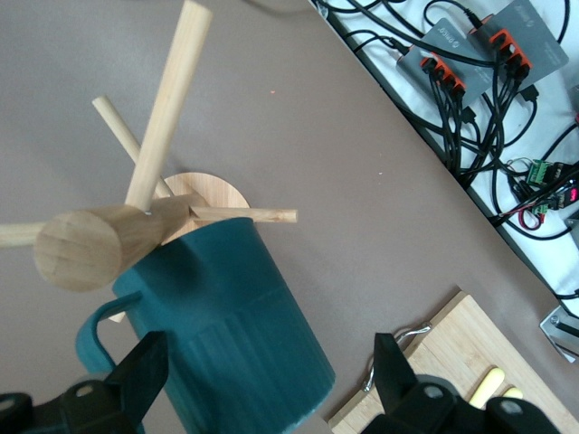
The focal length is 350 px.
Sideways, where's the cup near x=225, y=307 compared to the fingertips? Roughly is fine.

Left by 2 centimeters

